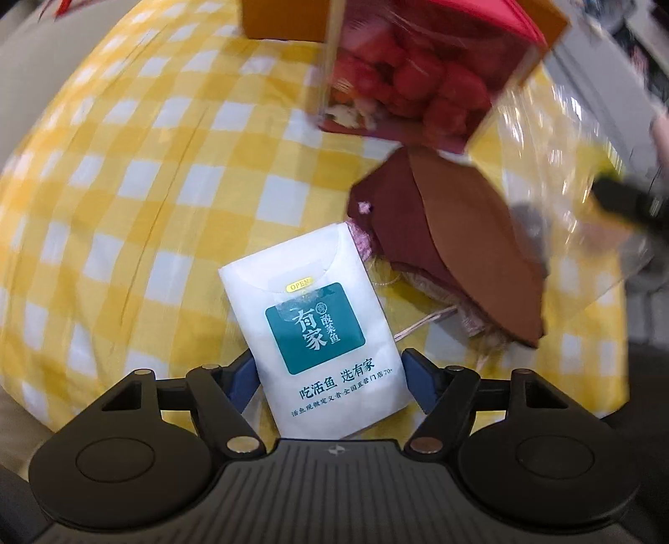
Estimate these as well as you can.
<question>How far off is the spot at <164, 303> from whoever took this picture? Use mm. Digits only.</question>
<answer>159</answer>
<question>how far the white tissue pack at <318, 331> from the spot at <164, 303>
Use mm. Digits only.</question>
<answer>95</answer>
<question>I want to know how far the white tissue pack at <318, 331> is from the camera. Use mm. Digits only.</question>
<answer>130</answer>
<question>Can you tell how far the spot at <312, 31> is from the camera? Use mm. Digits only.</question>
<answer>216</answer>
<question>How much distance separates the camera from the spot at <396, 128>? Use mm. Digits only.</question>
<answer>194</answer>
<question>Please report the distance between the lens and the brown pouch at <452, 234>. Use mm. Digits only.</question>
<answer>148</answer>
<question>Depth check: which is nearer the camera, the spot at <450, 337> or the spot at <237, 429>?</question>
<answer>spot at <237, 429></answer>
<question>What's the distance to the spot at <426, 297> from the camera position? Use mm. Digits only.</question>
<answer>177</answer>
